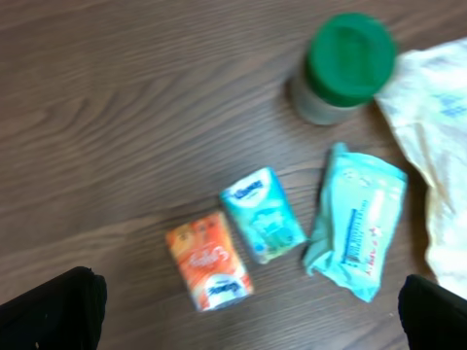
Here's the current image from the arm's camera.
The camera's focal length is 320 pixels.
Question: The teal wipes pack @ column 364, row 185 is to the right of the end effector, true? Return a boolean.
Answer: True

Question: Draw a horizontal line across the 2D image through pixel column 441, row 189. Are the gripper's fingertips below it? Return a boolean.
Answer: True.

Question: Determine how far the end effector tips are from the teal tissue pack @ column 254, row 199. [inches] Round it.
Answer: It measures 7in.

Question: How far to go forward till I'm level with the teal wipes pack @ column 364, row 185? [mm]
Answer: 181mm along the approach axis.

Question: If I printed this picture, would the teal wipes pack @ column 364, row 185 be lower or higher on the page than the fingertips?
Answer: The teal wipes pack @ column 364, row 185 is higher in the picture.

